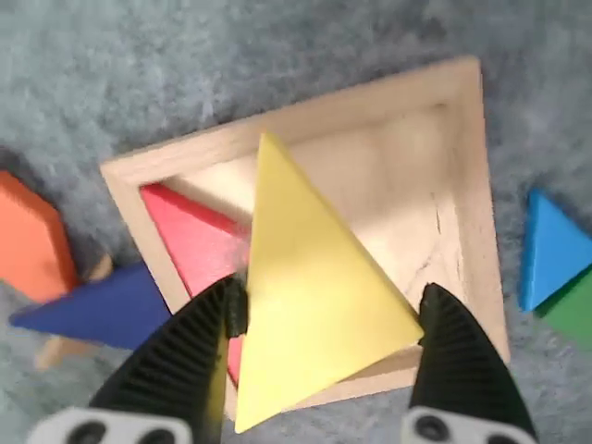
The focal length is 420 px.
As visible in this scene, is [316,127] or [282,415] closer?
[316,127]

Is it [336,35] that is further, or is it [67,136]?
[67,136]

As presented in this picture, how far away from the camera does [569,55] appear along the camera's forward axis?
0.421 feet

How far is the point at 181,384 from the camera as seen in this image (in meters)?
0.09

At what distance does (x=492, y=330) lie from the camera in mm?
167

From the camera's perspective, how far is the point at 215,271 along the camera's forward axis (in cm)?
16.4

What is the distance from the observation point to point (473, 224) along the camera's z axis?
0.494 ft

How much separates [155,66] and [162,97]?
1.0 centimetres

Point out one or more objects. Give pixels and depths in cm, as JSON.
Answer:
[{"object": "tray", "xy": [291, 115], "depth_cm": 13.3}, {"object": "yellow triangle", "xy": [305, 268], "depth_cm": 11.2}]

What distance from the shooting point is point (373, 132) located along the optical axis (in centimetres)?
13.9

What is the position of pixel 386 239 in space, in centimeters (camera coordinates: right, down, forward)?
(3.5, 0.8, 15.7)

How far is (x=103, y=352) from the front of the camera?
0.679 feet

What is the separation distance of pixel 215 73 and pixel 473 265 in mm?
115

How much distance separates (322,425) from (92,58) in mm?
194

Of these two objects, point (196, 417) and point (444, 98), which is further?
point (444, 98)

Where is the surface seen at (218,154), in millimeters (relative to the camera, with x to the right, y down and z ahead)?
(-24, -21, 141)

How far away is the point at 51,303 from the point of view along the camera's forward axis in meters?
0.18
